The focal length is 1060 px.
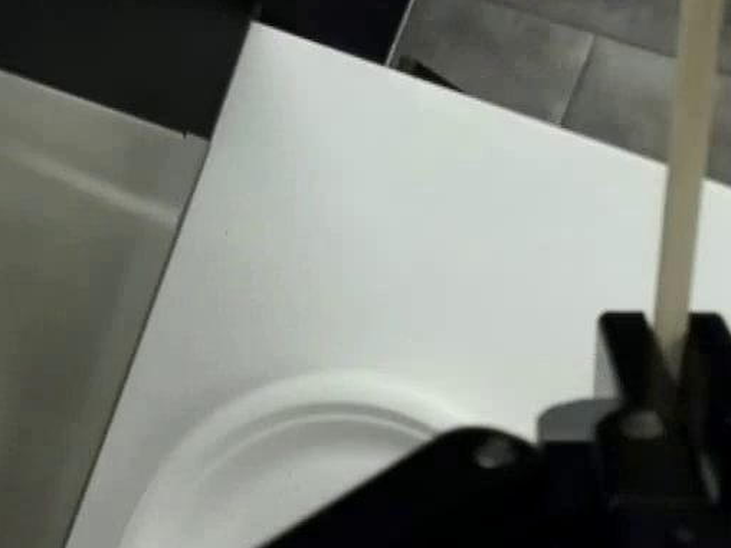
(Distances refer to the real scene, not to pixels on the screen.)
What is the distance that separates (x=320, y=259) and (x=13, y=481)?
0.516ft

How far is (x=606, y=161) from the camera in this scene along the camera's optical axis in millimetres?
390

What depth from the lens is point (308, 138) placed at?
454mm

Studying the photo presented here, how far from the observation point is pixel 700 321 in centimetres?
15.7

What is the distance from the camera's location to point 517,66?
4.443ft

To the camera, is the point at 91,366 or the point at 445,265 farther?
the point at 91,366

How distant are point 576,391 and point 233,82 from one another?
0.21 m

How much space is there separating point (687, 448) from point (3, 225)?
1.082 ft

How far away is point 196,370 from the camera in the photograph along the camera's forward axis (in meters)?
0.47

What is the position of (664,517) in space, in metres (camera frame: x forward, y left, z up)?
(0.099, -0.029, -0.023)

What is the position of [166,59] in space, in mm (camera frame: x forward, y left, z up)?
(440, 80, 88)

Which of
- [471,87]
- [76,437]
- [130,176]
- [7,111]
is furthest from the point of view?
[471,87]

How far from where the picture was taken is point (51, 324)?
1.442 ft

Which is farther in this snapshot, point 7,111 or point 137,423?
point 137,423

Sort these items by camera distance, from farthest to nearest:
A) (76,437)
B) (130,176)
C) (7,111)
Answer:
(76,437) → (130,176) → (7,111)

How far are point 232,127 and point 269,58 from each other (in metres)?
0.03

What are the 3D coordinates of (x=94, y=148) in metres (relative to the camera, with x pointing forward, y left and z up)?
(0.425, 0.105, 0.049)

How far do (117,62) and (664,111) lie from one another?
957 millimetres

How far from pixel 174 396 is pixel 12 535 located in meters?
0.09

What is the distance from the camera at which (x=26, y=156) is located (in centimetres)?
40.0

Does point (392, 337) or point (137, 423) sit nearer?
point (392, 337)

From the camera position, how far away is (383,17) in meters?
1.46

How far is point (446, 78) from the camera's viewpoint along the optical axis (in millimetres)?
1400
